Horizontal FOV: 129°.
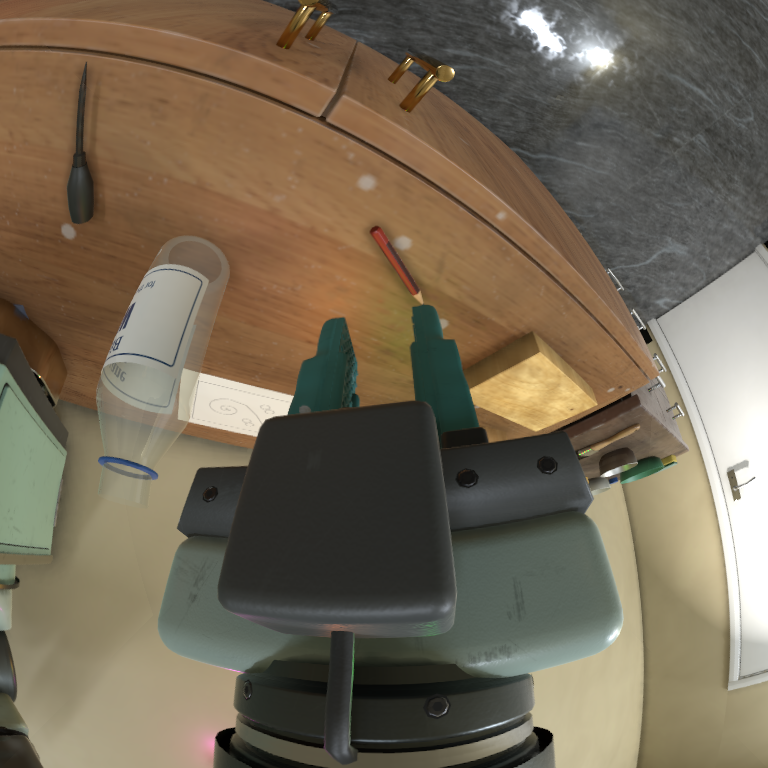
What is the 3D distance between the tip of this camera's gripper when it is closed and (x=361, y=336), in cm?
13.8

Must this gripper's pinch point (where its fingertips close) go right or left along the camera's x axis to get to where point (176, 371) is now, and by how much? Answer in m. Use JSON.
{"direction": "left", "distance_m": 0.102}

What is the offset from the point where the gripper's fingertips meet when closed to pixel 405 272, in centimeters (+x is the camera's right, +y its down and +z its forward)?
(1.5, -5.4, 6.6)

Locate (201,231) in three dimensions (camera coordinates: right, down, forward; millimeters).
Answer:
(-117, -98, 183)

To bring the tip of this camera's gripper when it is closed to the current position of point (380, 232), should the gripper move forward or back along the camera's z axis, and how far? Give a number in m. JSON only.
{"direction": "forward", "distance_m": 0.037}

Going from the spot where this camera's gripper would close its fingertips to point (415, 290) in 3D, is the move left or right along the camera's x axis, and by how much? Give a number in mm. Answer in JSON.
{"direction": "right", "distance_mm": 23}

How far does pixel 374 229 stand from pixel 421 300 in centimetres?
7.2

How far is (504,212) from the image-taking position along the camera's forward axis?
0.189 meters

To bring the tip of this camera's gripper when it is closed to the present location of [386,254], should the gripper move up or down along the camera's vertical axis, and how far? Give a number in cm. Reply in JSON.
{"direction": "up", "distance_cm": 6.1}

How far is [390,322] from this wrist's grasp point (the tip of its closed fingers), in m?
0.124

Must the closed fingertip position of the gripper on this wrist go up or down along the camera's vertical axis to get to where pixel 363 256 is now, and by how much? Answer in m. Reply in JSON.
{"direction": "up", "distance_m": 0.063}

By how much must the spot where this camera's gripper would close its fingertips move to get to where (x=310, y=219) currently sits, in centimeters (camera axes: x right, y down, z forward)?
(-4.4, -7.8, 3.1)

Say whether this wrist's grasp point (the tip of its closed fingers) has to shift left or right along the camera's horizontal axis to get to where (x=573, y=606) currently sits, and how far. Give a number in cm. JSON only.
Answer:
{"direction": "right", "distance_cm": 3.2}

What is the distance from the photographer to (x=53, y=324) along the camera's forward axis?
22.6cm

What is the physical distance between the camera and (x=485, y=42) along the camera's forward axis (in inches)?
20.43

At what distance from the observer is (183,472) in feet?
1.465

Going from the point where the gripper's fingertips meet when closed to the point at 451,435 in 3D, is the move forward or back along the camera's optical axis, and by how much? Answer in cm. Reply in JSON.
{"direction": "back", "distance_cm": 7.0}

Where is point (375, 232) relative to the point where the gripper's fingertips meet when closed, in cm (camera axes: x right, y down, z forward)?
(-0.5, -7.0, 3.6)
